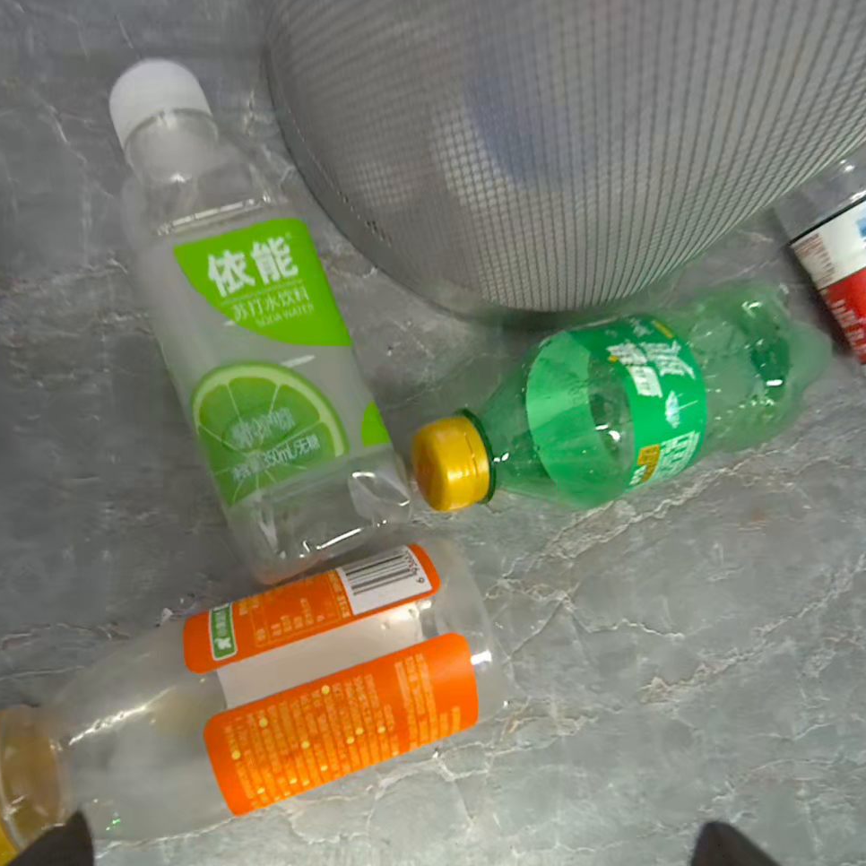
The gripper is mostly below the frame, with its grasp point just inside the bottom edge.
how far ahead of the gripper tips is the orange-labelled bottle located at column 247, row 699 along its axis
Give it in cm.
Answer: 6.2
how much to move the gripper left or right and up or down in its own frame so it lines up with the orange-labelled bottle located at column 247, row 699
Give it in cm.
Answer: 3.3 to the left / 2.5 down
